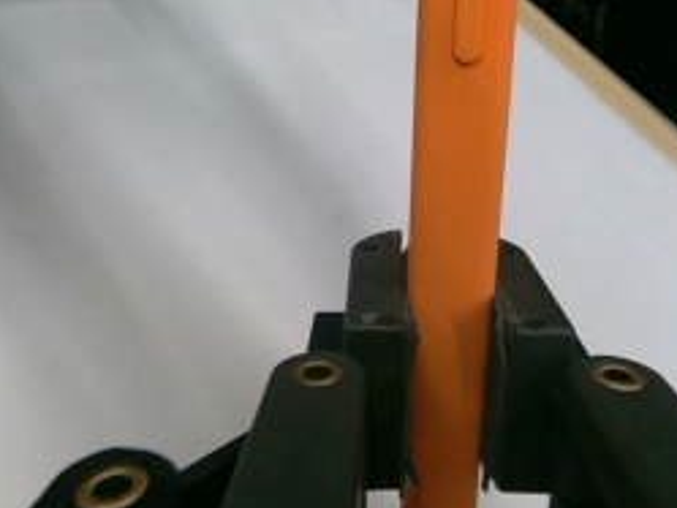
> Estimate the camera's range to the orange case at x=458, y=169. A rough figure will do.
0.08m
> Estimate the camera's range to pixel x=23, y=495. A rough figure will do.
0.15m
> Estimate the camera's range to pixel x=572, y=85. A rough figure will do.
0.37m
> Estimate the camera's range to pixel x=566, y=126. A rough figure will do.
0.34m
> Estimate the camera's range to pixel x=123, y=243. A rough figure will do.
0.20m
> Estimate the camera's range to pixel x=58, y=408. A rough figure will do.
0.16m
